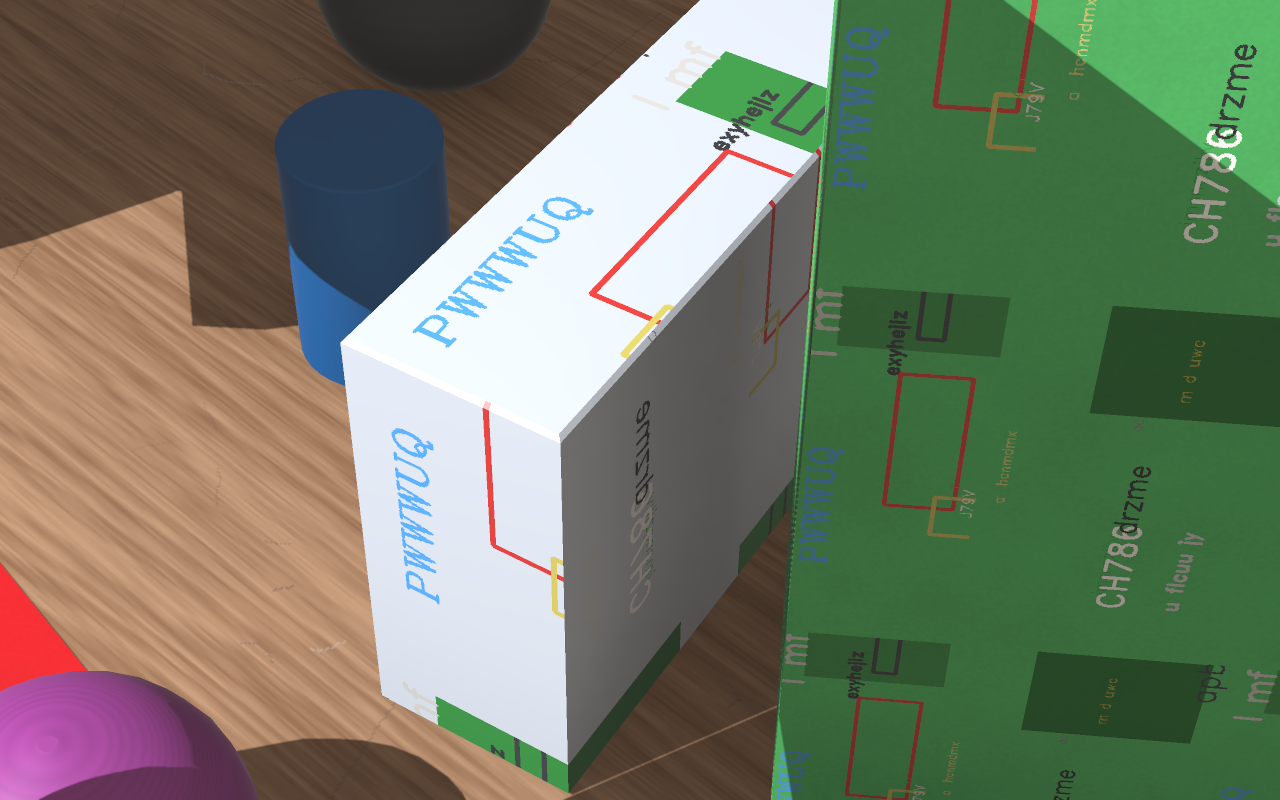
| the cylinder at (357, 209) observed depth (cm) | 42.5 |
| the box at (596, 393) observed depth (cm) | 33.2 |
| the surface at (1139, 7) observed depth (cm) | 25.9 |
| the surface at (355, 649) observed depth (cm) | 41.1 |
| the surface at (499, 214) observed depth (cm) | 36.1 |
